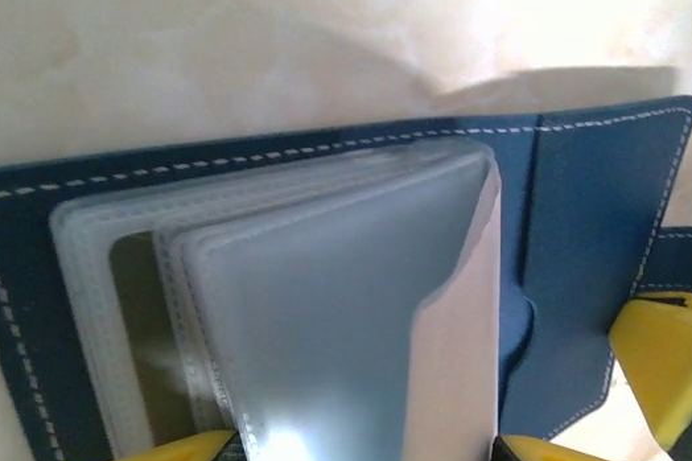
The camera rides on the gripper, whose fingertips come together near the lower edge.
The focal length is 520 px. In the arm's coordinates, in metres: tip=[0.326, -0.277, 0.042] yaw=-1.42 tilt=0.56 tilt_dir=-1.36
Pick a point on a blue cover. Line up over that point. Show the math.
Blue cover: at (585, 251)
Going straight down, the gripper lands at: (369, 458)
Error right in the image ~ 0.078 m
Error up in the image ~ 0.018 m
Image right, in the arm's axes = (cos(yaw), sin(yaw)) = (cos(-1.42), sin(-1.42)) = (0.150, -0.989)
Image up, in the arm's axes = (-sin(yaw), cos(yaw)) = (0.989, 0.150)
Move = error right * image right + error up * image up = 0.078 * (0.150, -0.989) + 0.018 * (0.989, 0.150) = (0.030, -0.074) m
New position = tip + move = (0.326, -0.277) + (0.030, -0.074) = (0.356, -0.351) m
Length of the move = sqrt(0.030**2 + (-0.074)**2) = 0.080 m
Lined up already (within 0.02 m)? 0.080 >= 0.02, so no
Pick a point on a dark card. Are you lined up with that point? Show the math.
Dark card: at (136, 330)
Going straight down, the gripper lands at: (369, 458)
Error right in the image ~ -0.032 m
Error up in the image ~ 0.029 m
Image right, in the arm's axes = (cos(yaw), sin(yaw)) = (cos(-1.42), sin(-1.42)) = (0.150, -0.989)
Image up, in the arm's axes = (-sin(yaw), cos(yaw)) = (0.989, 0.150)
Move = error right * image right + error up * image up = -0.032 * (0.150, -0.989) + 0.029 * (0.989, 0.150) = (0.024, 0.036) m
New position = tip + move = (0.326, -0.277) + (0.024, 0.036) = (0.350, -0.241) m
Length of the move = sqrt(0.024**2 + 0.036**2) = 0.043 m
Lined up (within 0.02 m)? 0.043 >= 0.02, so no
